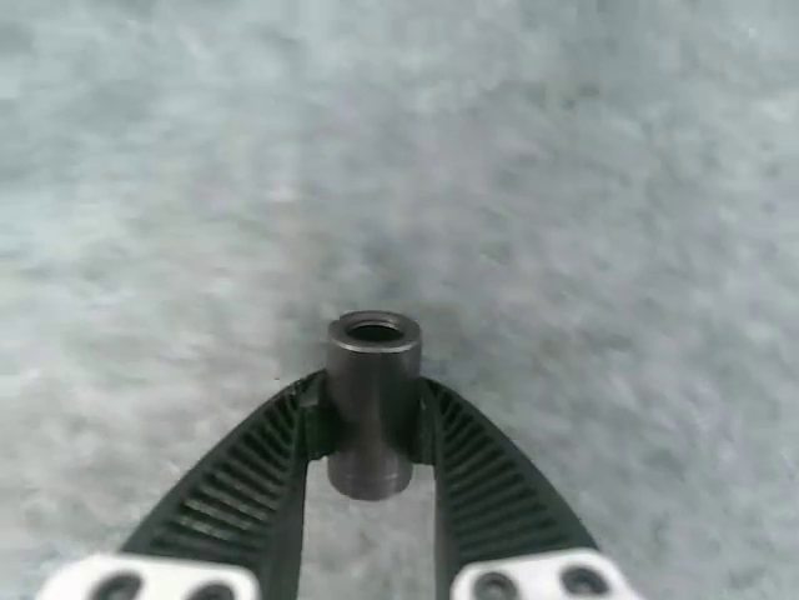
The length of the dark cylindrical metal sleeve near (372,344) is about 3.9 cm.
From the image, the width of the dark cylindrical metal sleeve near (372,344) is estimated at 1.7 cm.
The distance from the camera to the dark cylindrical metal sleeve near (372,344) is 10.6 cm.
